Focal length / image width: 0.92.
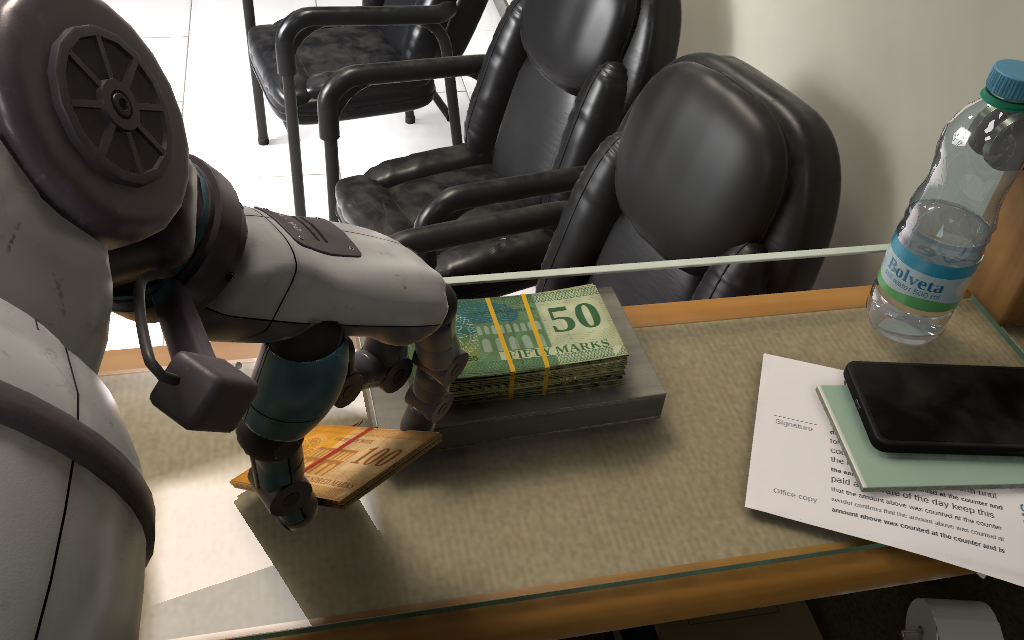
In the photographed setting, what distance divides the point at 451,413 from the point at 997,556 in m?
0.35

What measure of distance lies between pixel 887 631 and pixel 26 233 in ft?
2.89

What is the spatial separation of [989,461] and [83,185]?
58.8cm

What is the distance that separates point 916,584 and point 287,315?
804 mm

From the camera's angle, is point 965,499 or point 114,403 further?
point 965,499

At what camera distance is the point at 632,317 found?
73.3cm

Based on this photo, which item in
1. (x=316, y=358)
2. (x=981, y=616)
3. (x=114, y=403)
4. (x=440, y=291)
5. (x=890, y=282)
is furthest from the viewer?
(x=981, y=616)

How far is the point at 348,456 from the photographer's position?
520 millimetres

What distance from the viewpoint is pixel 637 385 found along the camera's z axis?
63.4cm

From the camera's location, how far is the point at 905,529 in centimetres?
59.2

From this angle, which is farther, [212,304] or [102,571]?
[212,304]

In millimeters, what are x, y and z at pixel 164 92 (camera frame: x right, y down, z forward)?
(-115, -75, 312)

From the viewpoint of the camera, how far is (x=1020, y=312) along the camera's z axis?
747 millimetres

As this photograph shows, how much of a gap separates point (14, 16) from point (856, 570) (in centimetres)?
52.9

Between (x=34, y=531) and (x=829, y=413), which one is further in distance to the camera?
(x=829, y=413)

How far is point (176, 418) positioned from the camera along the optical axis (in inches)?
10.37

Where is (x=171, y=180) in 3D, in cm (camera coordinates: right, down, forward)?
(-11.0, -4.5, 30.5)

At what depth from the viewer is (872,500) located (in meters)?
0.61

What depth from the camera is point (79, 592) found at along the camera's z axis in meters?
0.19

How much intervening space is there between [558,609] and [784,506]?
0.535 ft

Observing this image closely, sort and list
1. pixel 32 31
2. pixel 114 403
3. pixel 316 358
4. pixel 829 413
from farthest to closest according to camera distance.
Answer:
pixel 829 413, pixel 316 358, pixel 32 31, pixel 114 403

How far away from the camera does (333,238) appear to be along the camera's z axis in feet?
1.33

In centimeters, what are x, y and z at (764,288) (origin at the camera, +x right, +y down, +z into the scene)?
(36.1, -4.5, 135.3)
